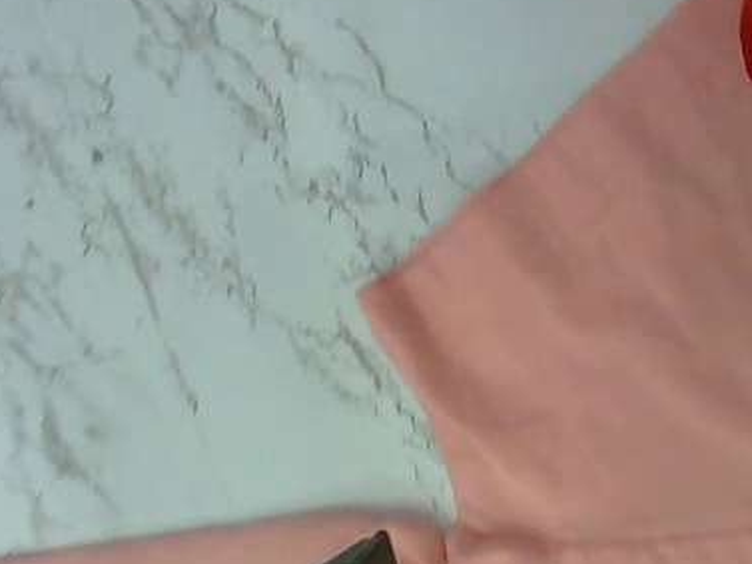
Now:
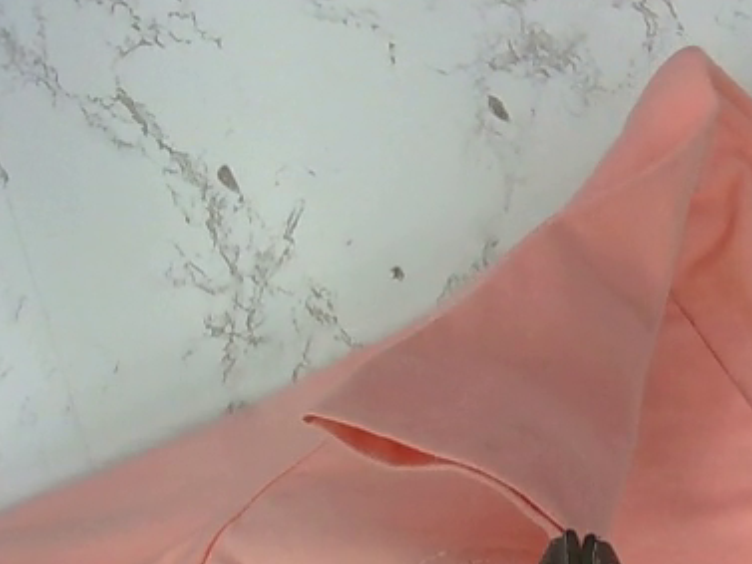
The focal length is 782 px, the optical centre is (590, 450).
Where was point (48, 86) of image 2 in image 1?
[243, 301]
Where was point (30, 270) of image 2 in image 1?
[233, 518]
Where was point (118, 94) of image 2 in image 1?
[340, 332]
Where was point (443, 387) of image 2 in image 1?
out of view
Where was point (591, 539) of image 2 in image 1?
on the gripper
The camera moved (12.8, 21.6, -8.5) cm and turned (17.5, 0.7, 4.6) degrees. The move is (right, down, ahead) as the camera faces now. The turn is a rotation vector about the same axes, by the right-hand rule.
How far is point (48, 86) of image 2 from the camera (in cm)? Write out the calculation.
Same point in image 1: (243, 301)
Lens distortion: too large to triangulate
Depth ≈ 36.7 cm
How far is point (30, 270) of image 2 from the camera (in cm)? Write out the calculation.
Same point in image 1: (233, 518)
Lens distortion: too large to triangulate
Depth ≈ 36.8 cm
